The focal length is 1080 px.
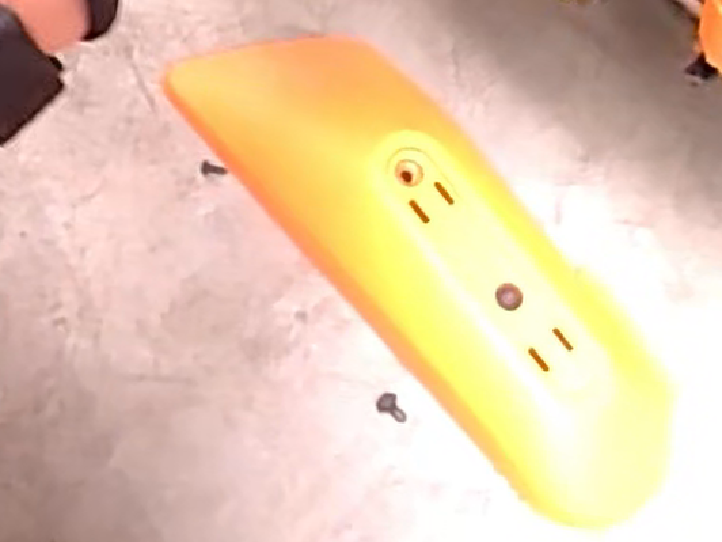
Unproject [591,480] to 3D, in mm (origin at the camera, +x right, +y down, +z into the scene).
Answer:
(115, 104, 540)

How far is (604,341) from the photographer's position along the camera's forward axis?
544 millimetres

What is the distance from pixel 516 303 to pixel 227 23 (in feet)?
0.750

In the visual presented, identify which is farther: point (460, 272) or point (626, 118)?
point (626, 118)

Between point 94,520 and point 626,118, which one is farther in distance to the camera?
point 626,118

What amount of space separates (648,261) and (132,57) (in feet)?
1.009

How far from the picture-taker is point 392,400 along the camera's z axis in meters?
0.564

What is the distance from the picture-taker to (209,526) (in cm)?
55.5

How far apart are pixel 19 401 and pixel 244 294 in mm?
130

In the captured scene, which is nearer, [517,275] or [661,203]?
[517,275]

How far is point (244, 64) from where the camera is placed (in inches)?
23.04

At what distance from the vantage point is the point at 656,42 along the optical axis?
619 millimetres

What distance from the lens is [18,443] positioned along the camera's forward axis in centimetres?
55.7

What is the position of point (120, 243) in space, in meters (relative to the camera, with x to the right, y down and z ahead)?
(-0.131, -0.015, 0.583)

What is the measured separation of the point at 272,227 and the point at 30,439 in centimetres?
16.8

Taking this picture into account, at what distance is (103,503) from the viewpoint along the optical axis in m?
0.554

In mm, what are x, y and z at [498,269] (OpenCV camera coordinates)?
(69, -1, 541)

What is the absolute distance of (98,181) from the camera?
58.8 cm

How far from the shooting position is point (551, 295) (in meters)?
0.543

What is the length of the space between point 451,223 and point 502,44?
0.129 meters
